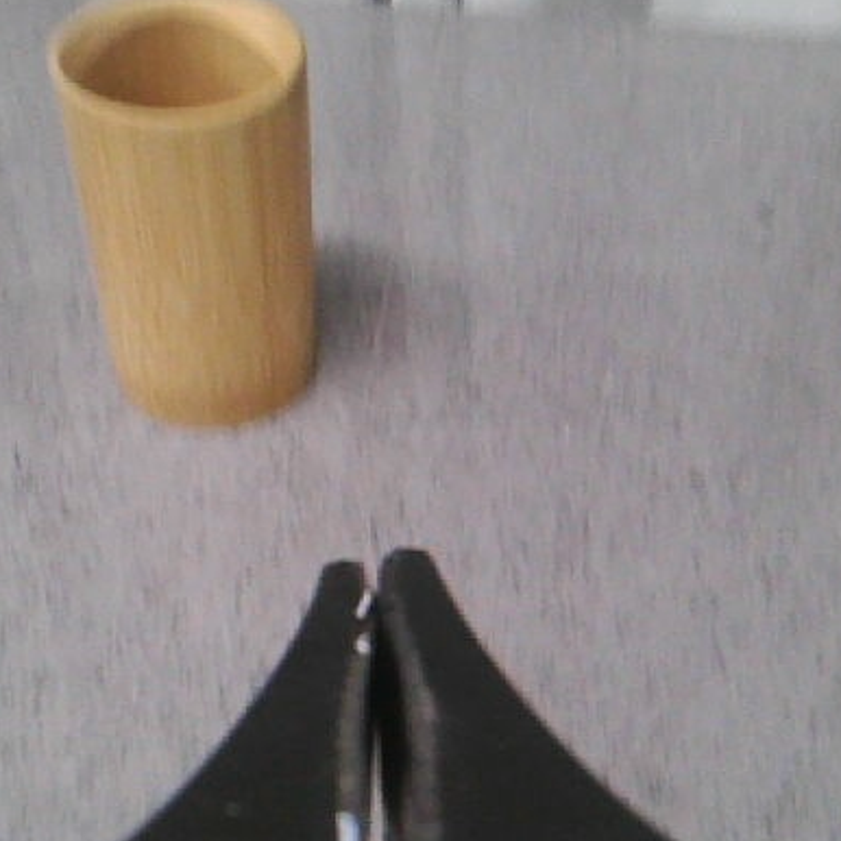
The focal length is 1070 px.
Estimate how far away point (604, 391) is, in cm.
41.6
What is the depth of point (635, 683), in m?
0.323
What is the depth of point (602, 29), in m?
0.640
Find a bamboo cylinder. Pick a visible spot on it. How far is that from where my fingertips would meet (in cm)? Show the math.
Where the fingertips would meet: pixel (397, 639), depth ≈ 11.7 cm
Bamboo cylinder: pixel (181, 81), depth ≈ 37.8 cm
Forward = object depth - fingertip depth = 37.8 - 11.7 = 26.1 cm
Right of the fingertips ≈ -6.9 cm
Down from the fingertips ≈ -12.5 cm
Straight-line distance = √(forward² + right² + down²) = √(26.1² + (-6.9)² + (-12.5)²) = 29.8 cm
